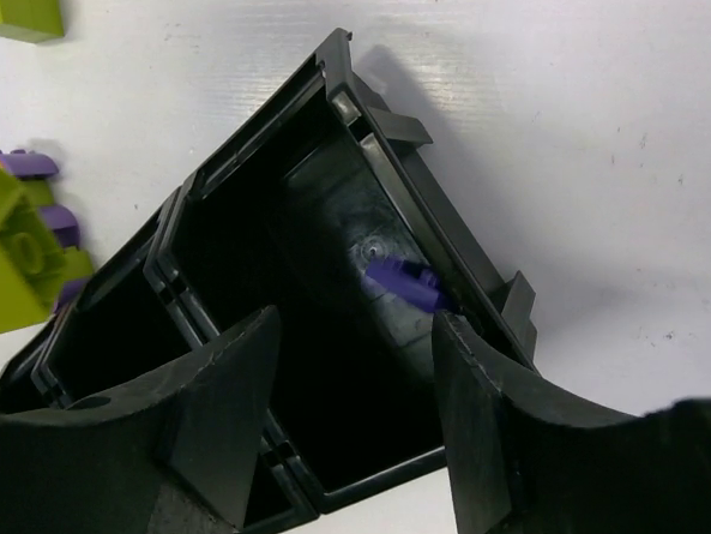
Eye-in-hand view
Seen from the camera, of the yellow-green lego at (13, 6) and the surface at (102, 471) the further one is the yellow-green lego at (13, 6).
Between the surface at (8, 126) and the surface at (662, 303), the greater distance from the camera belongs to the surface at (8, 126).
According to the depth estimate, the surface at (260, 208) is 0.275 m from the camera.
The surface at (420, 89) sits 0.227 m from the camera.
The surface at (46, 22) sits 0.300 m from the camera.
